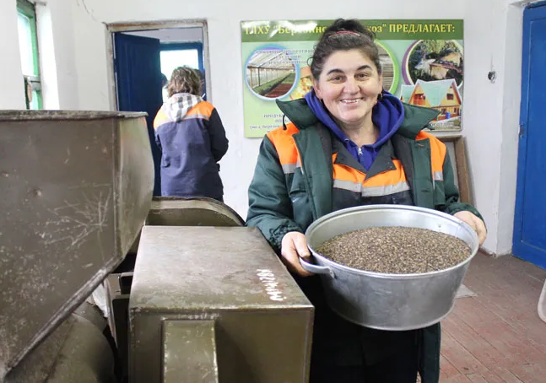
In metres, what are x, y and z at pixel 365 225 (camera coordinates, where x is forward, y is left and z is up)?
(1.26, -0.24, -0.09)

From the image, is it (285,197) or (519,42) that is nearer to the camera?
(285,197)

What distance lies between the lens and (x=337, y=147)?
4.44 feet

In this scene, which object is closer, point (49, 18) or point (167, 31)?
point (49, 18)

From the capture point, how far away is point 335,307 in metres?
1.05

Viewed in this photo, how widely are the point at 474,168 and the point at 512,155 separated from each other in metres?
0.39

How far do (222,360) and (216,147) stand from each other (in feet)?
9.43

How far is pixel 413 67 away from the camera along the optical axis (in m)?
4.32

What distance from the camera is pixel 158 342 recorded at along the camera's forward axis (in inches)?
27.1

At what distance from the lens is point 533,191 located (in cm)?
376

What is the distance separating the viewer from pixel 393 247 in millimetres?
1104

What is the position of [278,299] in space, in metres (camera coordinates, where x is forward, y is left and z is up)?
(0.73, -0.01, -0.16)

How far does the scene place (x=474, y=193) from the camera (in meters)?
4.27

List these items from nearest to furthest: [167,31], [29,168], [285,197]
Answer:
[29,168] → [285,197] → [167,31]

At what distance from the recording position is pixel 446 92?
4374mm

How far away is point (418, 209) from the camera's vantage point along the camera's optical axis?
1243 millimetres

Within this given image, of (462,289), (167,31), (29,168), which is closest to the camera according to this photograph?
(29,168)

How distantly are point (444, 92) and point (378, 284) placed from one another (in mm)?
3845

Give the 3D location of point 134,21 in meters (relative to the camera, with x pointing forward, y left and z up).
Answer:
(4.13, 1.16, 1.42)

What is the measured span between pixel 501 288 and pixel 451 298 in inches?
106

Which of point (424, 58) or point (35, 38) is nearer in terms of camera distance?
point (35, 38)

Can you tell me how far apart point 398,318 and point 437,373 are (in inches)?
19.7

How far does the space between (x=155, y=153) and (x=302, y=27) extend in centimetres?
191
